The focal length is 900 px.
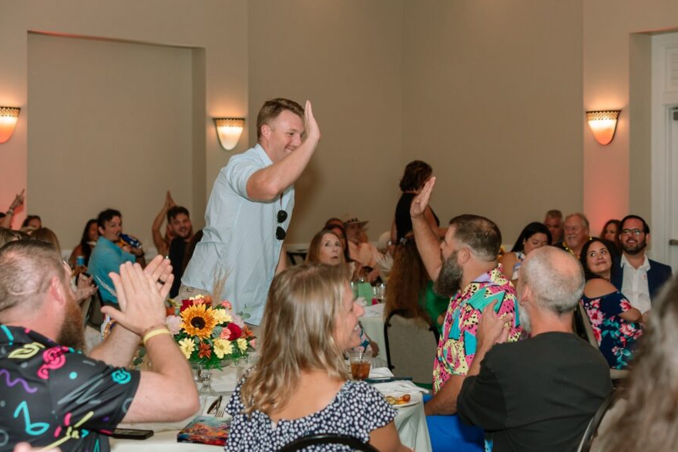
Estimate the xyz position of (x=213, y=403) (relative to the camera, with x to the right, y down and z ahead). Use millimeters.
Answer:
(-438, 622, 3162)

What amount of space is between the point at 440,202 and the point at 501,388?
8537 millimetres

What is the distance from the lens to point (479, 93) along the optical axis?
1069cm

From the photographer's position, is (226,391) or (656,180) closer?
(226,391)

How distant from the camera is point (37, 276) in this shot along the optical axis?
2.08m

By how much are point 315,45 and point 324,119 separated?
2.91 feet

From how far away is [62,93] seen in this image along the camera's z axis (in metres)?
9.31

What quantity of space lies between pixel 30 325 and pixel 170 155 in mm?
8095

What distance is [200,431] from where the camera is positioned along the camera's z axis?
2.91m

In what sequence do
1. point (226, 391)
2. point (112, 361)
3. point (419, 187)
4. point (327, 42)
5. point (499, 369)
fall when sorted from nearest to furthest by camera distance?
point (112, 361), point (499, 369), point (226, 391), point (419, 187), point (327, 42)

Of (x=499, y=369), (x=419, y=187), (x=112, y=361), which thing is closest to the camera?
(x=112, y=361)

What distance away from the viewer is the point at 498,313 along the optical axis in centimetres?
363

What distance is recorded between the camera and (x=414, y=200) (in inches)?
169

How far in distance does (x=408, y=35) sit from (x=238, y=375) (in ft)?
28.4

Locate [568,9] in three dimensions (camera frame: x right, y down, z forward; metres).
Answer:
(2.47, -2.32, 9.69)

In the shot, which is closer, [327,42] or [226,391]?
[226,391]

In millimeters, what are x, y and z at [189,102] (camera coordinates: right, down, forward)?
(-1669, -1376, 10116)

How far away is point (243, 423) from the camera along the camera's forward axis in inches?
97.7

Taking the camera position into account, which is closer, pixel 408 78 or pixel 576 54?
pixel 576 54

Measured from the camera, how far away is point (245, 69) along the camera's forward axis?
9998 millimetres

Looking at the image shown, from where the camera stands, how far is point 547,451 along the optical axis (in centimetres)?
276

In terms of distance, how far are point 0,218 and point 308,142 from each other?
5.68m

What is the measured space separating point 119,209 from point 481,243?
21.5ft
